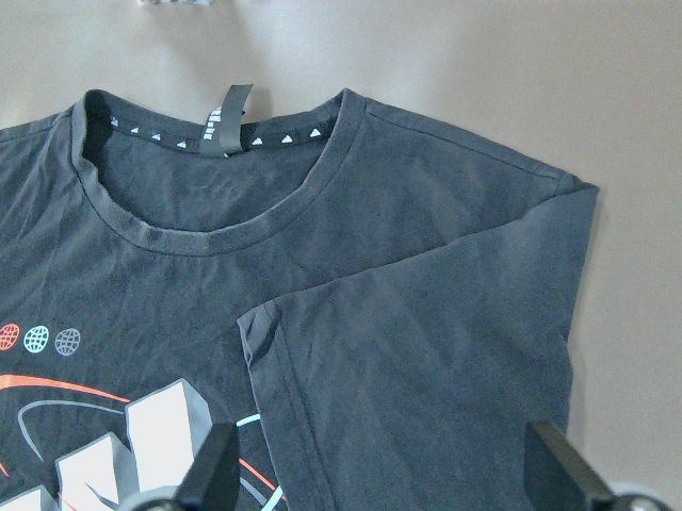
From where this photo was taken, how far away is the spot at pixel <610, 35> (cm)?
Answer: 31 cm
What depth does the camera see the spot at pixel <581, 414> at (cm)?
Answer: 25 cm
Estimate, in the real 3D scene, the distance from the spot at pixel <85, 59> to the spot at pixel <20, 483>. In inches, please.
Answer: 12 in
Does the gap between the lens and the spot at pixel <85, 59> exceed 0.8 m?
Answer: No
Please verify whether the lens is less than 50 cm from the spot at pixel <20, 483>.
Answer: Yes
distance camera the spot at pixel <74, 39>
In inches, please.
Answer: 16 in
